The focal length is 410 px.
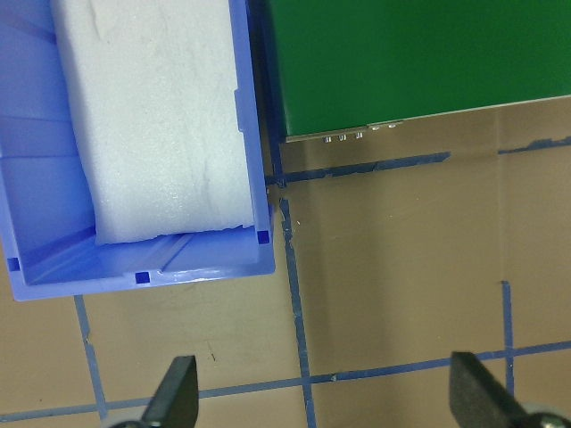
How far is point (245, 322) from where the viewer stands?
18.52 inches

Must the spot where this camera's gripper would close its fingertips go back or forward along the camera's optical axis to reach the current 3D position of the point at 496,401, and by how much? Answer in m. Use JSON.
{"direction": "back", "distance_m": 0.048}

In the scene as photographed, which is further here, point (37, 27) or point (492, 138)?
point (492, 138)

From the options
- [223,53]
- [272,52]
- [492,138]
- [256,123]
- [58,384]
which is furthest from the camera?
[58,384]

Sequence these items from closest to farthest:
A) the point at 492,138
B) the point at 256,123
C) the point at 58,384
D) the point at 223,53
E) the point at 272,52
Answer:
the point at 256,123, the point at 272,52, the point at 223,53, the point at 492,138, the point at 58,384

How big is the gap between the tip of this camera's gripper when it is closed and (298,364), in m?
0.341

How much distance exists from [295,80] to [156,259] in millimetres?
194

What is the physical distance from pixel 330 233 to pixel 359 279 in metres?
0.064

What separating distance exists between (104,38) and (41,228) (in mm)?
184

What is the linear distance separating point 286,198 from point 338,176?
0.198ft

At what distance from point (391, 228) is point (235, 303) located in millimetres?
194

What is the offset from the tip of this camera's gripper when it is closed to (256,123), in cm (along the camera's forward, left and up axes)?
(13.9, 3.5, 12.4)

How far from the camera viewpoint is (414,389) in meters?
0.490

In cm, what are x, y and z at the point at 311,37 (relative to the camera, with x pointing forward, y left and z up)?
(35.1, -2.0, 15.2)

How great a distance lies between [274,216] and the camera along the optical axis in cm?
45.1

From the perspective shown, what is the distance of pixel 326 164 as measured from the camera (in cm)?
44.4

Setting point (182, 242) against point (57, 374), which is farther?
point (57, 374)

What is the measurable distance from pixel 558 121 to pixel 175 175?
1.345 feet

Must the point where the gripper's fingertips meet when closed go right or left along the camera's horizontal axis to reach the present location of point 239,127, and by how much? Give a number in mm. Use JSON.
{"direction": "left", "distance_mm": 47}

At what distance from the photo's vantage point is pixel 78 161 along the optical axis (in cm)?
40.5

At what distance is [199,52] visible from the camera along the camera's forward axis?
0.390m

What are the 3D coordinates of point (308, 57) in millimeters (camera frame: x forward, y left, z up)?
(354, -17, 135)

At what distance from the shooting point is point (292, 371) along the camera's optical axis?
1.581ft

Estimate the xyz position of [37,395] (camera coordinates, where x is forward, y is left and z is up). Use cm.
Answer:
(47.7, 29.1, -20.9)

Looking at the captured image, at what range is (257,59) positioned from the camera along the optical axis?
40.3 cm

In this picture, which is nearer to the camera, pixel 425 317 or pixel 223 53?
pixel 223 53

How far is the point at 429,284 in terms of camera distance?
0.470 m
